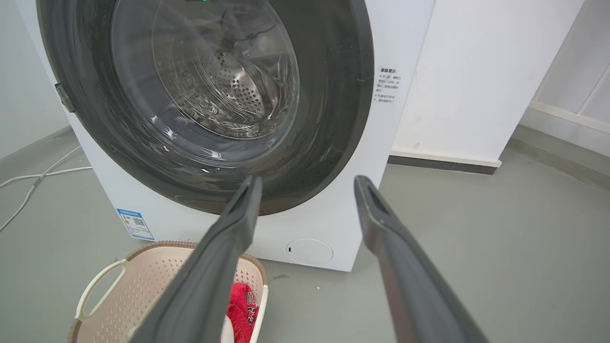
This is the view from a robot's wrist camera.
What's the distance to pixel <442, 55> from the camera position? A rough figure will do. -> 776 millimetres
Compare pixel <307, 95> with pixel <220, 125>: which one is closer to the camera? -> Pixel <307, 95>
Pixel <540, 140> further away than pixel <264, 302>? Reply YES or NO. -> YES
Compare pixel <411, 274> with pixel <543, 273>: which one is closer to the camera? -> Pixel <411, 274>
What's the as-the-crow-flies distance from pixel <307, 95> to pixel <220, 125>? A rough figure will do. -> 211 millimetres
